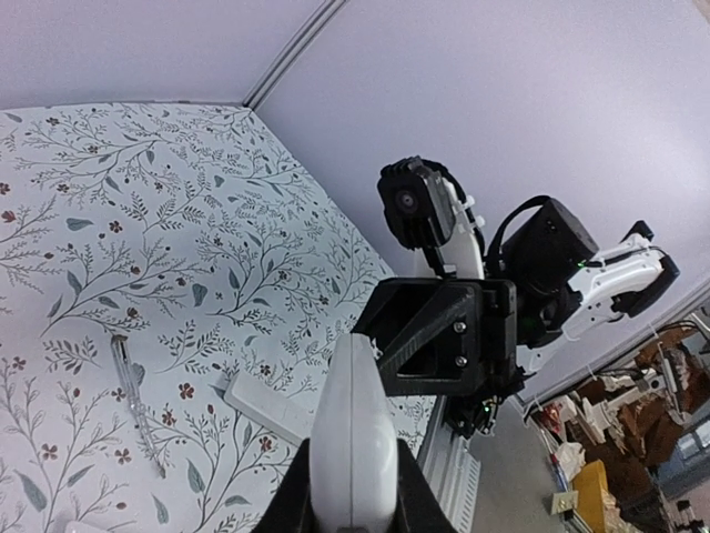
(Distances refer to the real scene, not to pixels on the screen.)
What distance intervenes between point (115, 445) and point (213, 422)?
100mm

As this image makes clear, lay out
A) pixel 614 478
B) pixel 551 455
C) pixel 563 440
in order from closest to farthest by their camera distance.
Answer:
pixel 551 455 → pixel 563 440 → pixel 614 478

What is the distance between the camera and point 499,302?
0.715 ft

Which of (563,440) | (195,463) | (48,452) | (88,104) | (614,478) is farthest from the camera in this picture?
(614,478)

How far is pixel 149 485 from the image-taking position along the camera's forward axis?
0.786 ft

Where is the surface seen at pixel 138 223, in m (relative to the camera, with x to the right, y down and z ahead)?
(-0.252, -0.045, 0.396)

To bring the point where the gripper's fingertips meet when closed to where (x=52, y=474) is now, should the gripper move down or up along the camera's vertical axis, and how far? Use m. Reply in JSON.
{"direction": "down", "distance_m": 0.106}

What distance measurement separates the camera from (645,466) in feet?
9.65

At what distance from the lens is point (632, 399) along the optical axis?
1.10 m

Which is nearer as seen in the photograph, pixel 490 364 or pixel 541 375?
pixel 490 364

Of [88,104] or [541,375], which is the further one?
[541,375]

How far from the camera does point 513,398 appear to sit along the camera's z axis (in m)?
0.84

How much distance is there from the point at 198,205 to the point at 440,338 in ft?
1.33

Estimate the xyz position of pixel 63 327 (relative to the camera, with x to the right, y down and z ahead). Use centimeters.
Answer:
(-25.5, 5.7, 26.5)

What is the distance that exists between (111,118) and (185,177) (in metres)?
0.15

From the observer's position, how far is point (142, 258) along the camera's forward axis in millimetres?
376

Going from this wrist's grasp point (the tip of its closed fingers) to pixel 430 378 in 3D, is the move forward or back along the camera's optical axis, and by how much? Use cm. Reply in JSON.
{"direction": "forward", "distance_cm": 10.6}

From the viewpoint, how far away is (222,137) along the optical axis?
64.3cm

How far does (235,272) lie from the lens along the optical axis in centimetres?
47.1

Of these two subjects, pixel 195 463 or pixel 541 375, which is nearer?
pixel 195 463

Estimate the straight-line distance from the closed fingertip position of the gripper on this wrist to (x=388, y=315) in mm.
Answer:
136

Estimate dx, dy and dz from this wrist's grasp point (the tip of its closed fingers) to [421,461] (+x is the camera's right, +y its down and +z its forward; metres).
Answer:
(0.098, 0.233, 0.392)

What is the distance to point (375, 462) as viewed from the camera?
6.3cm

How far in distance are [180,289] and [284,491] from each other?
14.57 inches

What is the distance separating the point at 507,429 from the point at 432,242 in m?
0.68

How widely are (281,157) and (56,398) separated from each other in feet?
2.08

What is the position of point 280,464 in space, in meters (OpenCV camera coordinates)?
(-0.073, 0.205, 0.341)
